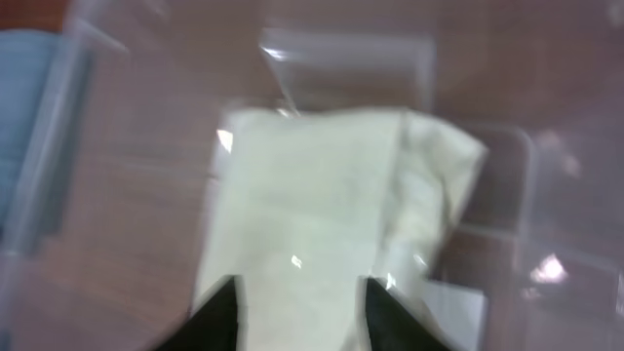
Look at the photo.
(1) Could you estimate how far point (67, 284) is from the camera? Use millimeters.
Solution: 304 mm
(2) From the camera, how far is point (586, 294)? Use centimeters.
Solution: 19.4 cm
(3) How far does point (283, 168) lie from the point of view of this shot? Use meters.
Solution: 0.178 m
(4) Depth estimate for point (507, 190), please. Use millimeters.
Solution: 214 mm
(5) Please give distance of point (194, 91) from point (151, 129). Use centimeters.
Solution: 5.8 cm
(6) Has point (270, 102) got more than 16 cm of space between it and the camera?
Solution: yes
